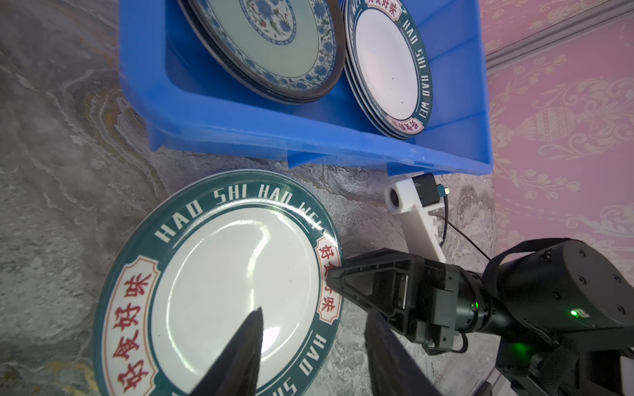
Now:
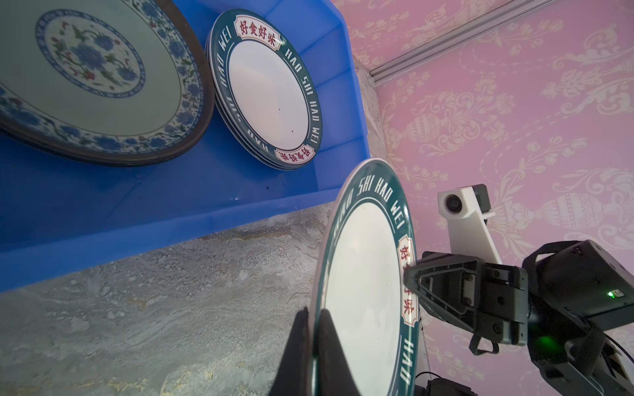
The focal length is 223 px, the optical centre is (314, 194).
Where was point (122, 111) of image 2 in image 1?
[280, 56]
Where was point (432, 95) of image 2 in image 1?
[567, 83]
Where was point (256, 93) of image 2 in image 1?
[374, 60]
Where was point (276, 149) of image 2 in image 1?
[388, 116]
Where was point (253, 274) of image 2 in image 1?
[351, 234]
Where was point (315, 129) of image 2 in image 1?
[424, 104]
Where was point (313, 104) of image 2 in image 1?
[424, 78]
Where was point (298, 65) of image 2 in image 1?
[414, 37]
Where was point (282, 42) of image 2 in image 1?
[403, 11]
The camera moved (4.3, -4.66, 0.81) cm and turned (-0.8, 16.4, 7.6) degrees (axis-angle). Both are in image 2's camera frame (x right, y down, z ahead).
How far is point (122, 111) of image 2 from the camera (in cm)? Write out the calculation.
Match in image 1: (280, 56)
Lens distortion: small, but non-square pixels can throw off triangulation
Depth ≈ 15.8 cm
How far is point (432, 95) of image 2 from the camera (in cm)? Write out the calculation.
Match in image 1: (567, 83)
Lens distortion: small, but non-square pixels can throw off triangulation
Depth ≈ 67.6 cm
